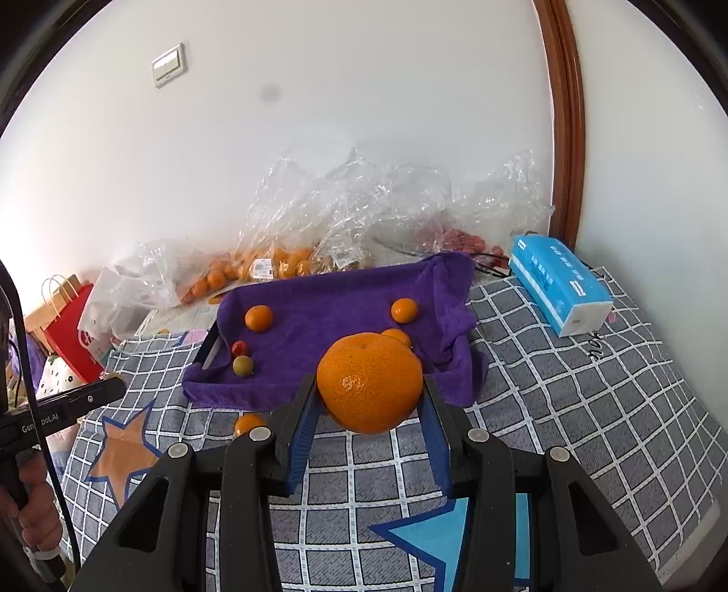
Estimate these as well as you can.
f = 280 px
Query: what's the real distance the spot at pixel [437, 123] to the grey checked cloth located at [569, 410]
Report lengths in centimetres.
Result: 50.5 cm
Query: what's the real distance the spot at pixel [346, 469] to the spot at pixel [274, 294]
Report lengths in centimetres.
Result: 29.3 cm
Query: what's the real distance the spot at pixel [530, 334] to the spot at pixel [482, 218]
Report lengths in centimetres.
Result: 25.5 cm
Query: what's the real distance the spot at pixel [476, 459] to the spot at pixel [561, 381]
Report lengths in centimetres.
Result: 24.0 cm
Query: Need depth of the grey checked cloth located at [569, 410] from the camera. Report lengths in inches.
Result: 8.4 in
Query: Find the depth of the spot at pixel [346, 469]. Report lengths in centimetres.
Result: 22.2 cm
